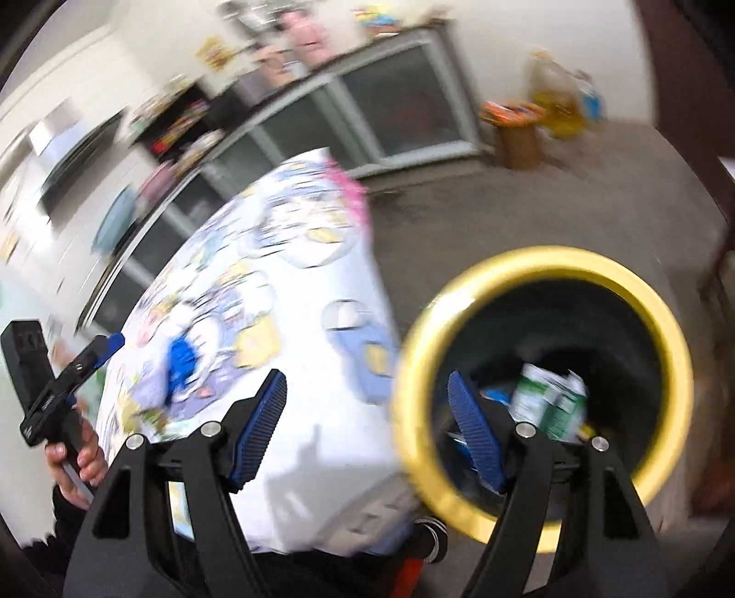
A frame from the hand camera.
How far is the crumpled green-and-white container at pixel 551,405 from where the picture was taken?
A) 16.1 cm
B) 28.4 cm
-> B) 28.4 cm
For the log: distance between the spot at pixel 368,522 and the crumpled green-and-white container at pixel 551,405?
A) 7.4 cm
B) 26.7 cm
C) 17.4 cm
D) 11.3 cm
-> B) 26.7 cm
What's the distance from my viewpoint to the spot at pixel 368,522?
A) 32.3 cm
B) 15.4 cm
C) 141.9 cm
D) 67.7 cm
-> B) 15.4 cm
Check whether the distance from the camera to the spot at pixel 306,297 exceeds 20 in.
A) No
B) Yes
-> A) No
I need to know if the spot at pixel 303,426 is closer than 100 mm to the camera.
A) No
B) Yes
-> A) No
